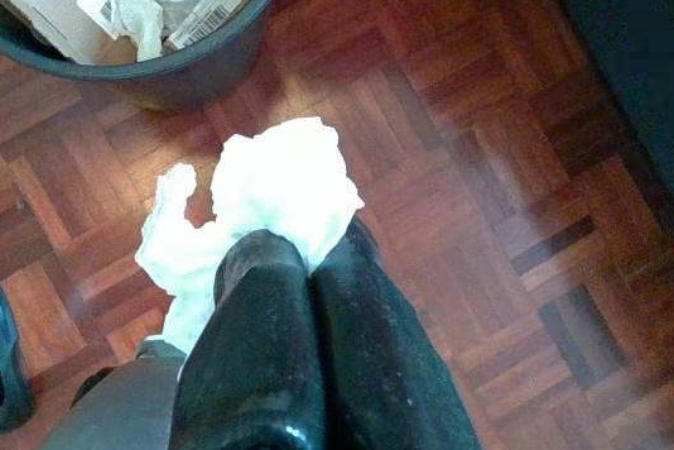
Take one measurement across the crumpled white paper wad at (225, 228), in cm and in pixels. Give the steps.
Real size ≈ 4.7 cm
Edges: (151, 278), (341, 153)
Size in pixels = √((341 - 151)² + (278 - 153)²) = 227 px
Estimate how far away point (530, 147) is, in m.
0.66
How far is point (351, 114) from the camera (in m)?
0.65
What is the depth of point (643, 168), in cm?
66.7
